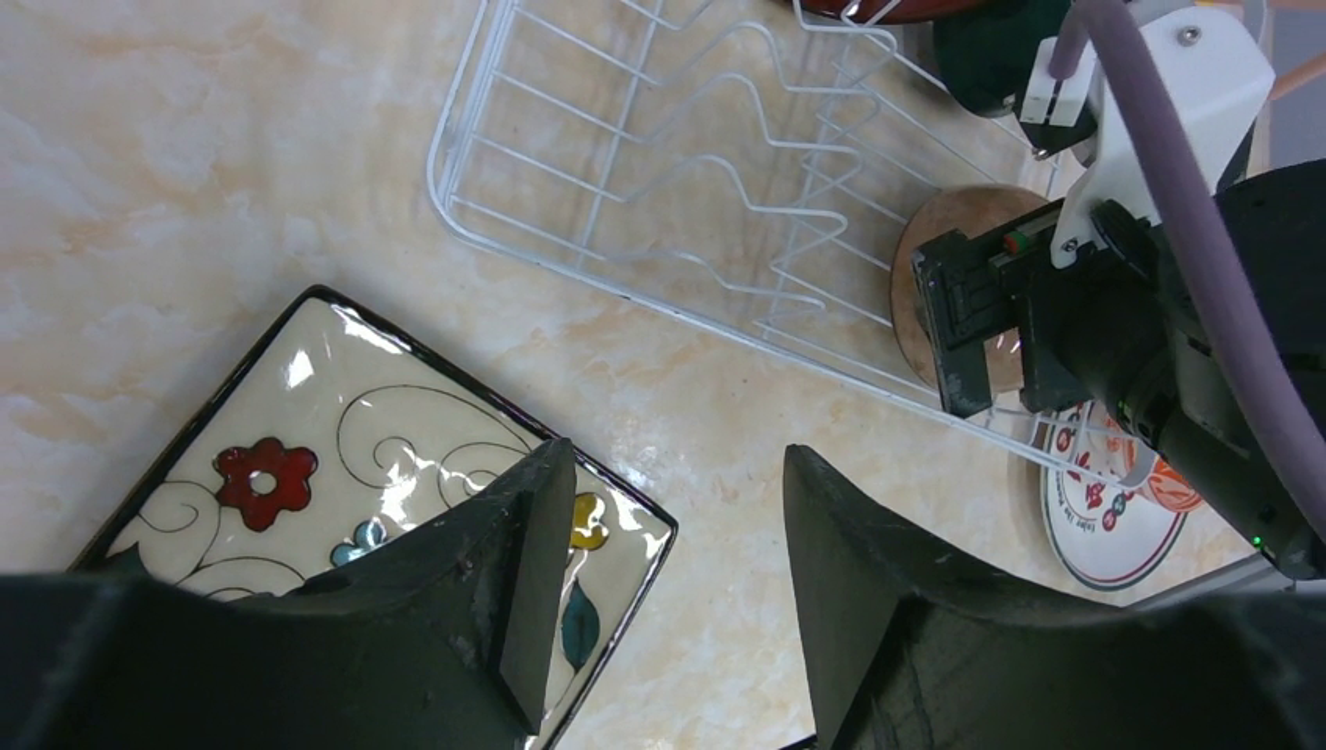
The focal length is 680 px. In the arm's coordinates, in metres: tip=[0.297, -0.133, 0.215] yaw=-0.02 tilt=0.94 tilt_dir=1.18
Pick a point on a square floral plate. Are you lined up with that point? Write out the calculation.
Square floral plate: at (347, 436)
Going straight down, the gripper lands at: (504, 411)
Gap right in the picture: about -0.065 m
Gap up in the picture: about -0.009 m
Picture right, in the arm's axes = (cos(yaw), sin(yaw)) = (cos(-0.02), sin(-0.02)) = (1.000, -0.020)
Picture up, in the arm's axes = (-sin(yaw), cos(yaw)) = (0.020, 1.000)
Move = gap right * picture right + gap up * picture up = -0.065 * (1.000, -0.020) + (-0.009) * (0.020, 1.000) = (-0.065, -0.008) m
New position = tip + move = (0.297, -0.133) + (-0.065, -0.008) = (0.232, -0.141) m
Distance to move = sqrt((-0.065)^2 + (-0.008)^2) = 0.065 m
Lined up (within 0.02 m)? 0.065 >= 0.02, so no
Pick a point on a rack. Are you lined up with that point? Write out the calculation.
Rack: at (693, 149)
Going straight down, the gripper lands at: (504, 411)
Gap right in the picture: about 0.105 m
Gap up in the picture: about 0.138 m
Picture right, in the arm's axes = (cos(yaw), sin(yaw)) = (cos(-0.02), sin(-0.02)) = (1.000, -0.020)
Picture up, in the arm's axes = (-sin(yaw), cos(yaw)) = (0.020, 1.000)
Move = gap right * picture right + gap up * picture up = 0.105 * (1.000, -0.020) + 0.138 * (0.020, 1.000) = (0.108, 0.136) m
New position = tip + move = (0.297, -0.133) + (0.108, 0.136) = (0.405, 0.003) m
Distance to move = sqrt(0.108^2 + 0.136^2) = 0.174 m
Lined up (within 0.02 m)? 0.174 >= 0.02, so no
